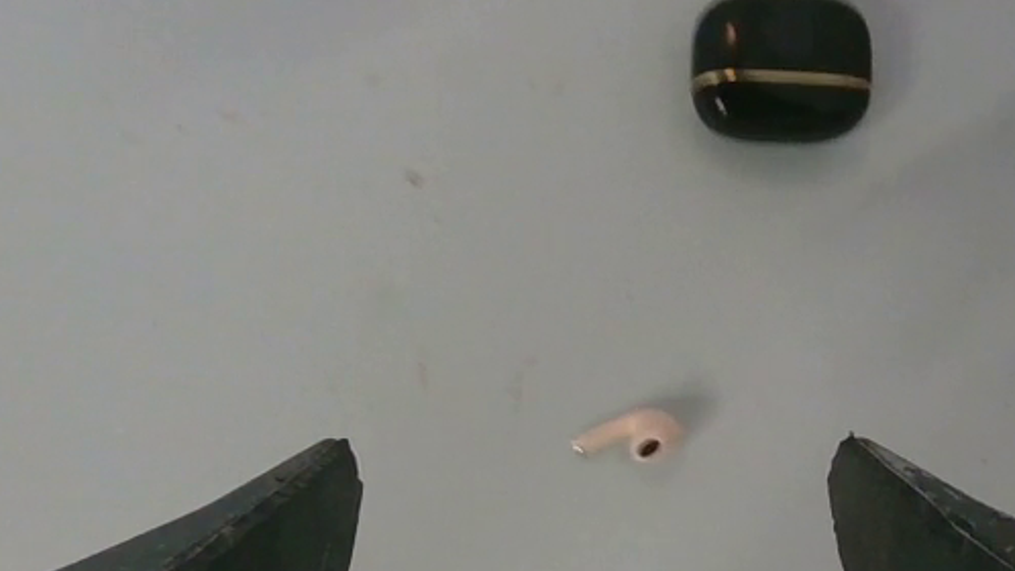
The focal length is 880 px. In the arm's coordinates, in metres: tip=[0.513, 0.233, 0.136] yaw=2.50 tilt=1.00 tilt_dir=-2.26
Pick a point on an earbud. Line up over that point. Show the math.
Earbud: pixel (645, 429)
Spot straight below the gripper: (565, 457)
Gap right in the picture ≈ 0.023 m
Gap up in the picture ≈ 0.008 m
Picture right, in the arm's axes = (cos(yaw), sin(yaw)) = (cos(2.50), sin(2.50)) = (-0.801, 0.598)
Picture up, in the arm's axes = (-sin(yaw), cos(yaw)) = (-0.598, -0.801)
Move = gap right × picture right + gap up × picture up = 0.023 × (-0.801, 0.598) + 0.008 × (-0.598, -0.801) = (-0.023, 0.007) m
New position = tip + move = (0.513, 0.233) + (-0.023, 0.007) = (0.490, 0.240) m
Length of the move = √((-0.023)² + 0.007²) = 0.024 m
Lined up before the move (within 0.02 m)? 0.024 ≥ 0.02, so no
